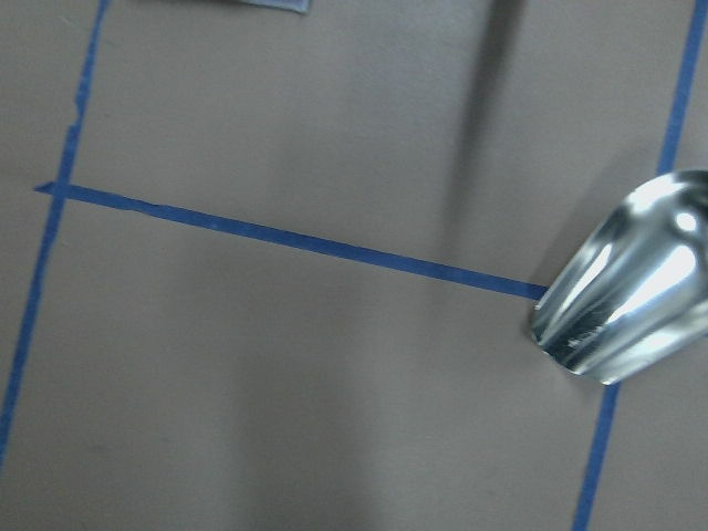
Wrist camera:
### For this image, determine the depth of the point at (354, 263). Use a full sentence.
The distance from the camera to the point at (354, 263) comes out to 352 mm.

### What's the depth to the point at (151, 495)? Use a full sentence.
In camera coordinates, the point at (151, 495) has a depth of 357 mm.

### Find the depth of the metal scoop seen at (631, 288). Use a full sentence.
From the lens, the metal scoop seen at (631, 288) is about 321 mm away.

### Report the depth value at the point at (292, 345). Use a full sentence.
The point at (292, 345) is at a depth of 354 mm.

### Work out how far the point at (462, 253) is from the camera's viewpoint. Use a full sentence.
The camera sees the point at (462, 253) at a depth of 349 mm.

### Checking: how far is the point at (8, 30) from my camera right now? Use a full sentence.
The point at (8, 30) sits 363 mm from the camera.

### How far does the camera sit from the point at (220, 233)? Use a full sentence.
The distance from the camera to the point at (220, 233) comes out to 356 mm.

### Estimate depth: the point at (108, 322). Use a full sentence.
The point at (108, 322) sits 359 mm from the camera.

